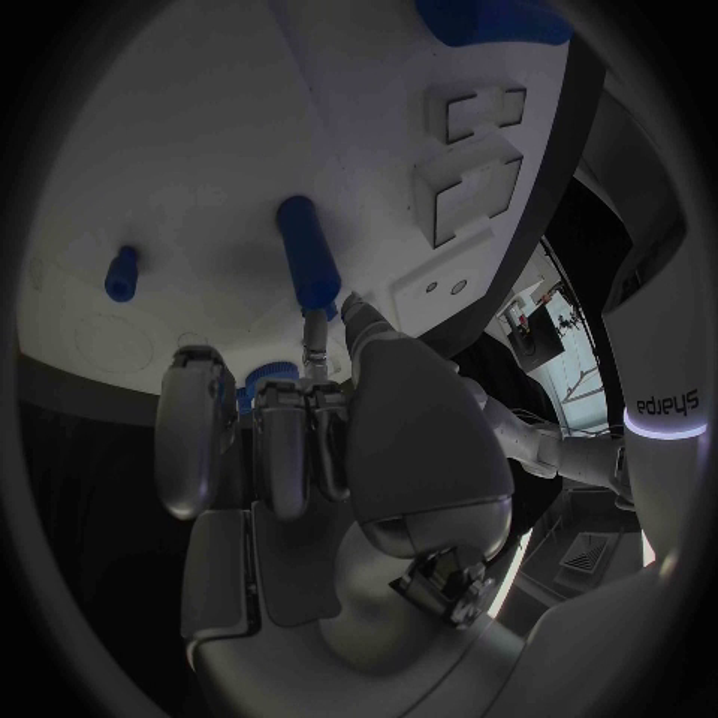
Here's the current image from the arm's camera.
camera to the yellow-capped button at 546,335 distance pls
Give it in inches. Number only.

not in frame

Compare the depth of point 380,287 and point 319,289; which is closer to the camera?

point 319,289

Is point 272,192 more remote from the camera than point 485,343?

no

